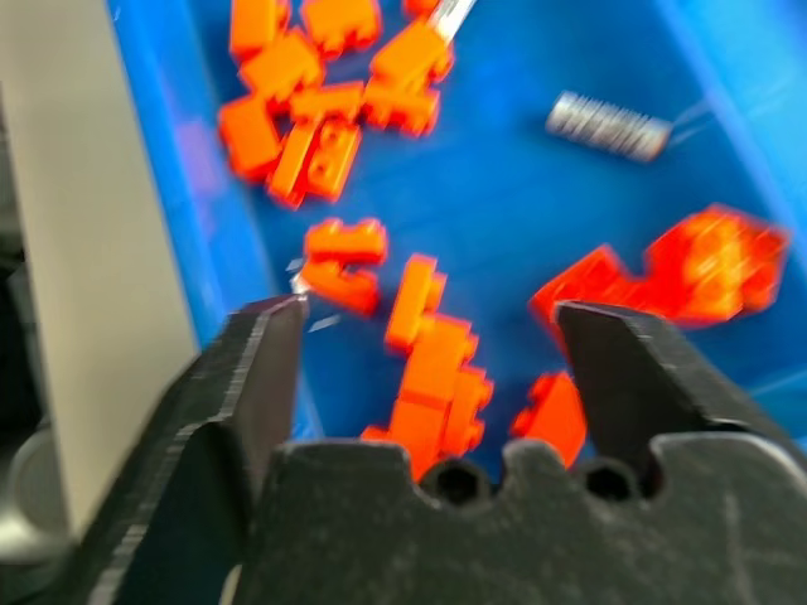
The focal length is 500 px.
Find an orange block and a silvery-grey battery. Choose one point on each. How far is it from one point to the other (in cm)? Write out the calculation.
Orange block: pixel (247, 131), depth ≈ 19.8 cm
Silvery-grey battery: pixel (593, 122), depth ≈ 19.9 cm
Gap across the image ≈ 13.9 cm
Depth gap = 19.9 - 19.8 = 0.1 cm
Total distance = √(gap across the image² + depth gap²) = √(13.9² + 0.1²) = 13.9 cm
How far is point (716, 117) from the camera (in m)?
0.193
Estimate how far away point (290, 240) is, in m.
0.202
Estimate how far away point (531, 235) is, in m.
0.198
